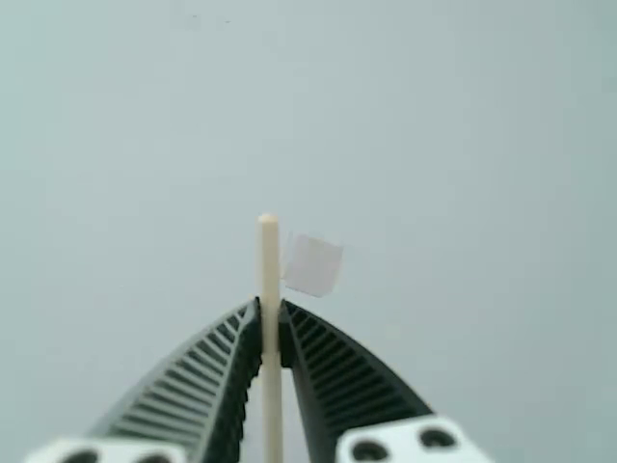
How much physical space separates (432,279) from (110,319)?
326 mm

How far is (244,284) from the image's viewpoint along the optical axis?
424 millimetres

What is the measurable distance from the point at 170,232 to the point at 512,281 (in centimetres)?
37.9

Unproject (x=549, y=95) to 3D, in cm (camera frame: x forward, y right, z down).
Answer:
(47.5, 26.4, -14.9)

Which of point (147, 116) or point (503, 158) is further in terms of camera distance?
point (503, 158)

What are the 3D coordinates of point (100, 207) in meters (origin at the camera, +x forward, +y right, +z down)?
(0.382, -0.180, -0.022)

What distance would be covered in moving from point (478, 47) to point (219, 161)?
0.293 metres

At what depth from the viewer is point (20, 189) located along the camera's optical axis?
36.2 cm

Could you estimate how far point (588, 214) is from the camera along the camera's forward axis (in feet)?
1.674

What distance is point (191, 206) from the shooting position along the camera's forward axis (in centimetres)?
40.6

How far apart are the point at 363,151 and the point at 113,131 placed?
237 millimetres

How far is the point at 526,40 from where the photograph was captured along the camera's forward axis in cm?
46.2

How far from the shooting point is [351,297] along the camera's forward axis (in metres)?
0.460

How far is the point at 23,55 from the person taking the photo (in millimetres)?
354

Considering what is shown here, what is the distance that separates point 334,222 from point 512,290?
229 mm

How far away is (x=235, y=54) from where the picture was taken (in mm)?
410

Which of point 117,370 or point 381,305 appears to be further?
point 381,305

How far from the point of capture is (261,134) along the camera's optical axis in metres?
0.422

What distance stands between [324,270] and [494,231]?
0.198m

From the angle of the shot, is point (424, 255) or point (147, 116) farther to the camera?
point (424, 255)

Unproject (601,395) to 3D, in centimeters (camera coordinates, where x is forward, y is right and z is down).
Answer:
(55.4, 37.5, 20.7)
